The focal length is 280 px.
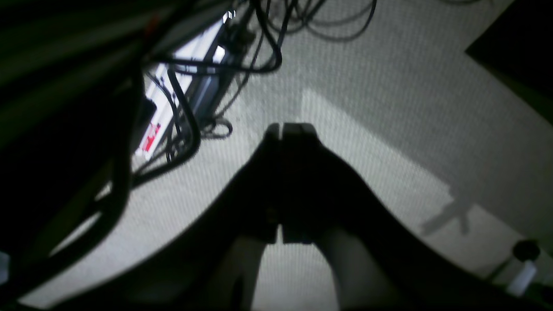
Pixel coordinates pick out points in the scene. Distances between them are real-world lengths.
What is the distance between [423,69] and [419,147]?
18.8 cm

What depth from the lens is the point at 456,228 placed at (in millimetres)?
797

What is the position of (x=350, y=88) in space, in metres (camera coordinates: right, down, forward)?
(0.151, -0.136, 0.564)

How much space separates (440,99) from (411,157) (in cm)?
15.3

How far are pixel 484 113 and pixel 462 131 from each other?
2.20 inches

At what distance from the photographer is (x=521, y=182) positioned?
69.2cm

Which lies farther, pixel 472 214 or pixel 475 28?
pixel 472 214

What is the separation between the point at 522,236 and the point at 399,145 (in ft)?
1.874

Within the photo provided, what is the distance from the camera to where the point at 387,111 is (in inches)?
23.15

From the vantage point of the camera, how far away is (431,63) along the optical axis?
52.8cm

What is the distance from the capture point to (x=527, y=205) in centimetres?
73.5

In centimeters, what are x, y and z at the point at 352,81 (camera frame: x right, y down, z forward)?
(15.3, -14.9, 55.6)

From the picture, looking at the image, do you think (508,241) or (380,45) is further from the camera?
(508,241)

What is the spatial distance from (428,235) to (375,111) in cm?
46.9

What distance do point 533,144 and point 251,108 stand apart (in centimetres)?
66.3

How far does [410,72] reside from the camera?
54.0cm

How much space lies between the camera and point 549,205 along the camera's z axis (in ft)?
2.405

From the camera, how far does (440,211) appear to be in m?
0.759

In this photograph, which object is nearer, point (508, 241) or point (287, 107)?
point (287, 107)

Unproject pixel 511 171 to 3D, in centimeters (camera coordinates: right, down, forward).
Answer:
(59.2, 4.0, 67.0)

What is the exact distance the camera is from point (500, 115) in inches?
23.01
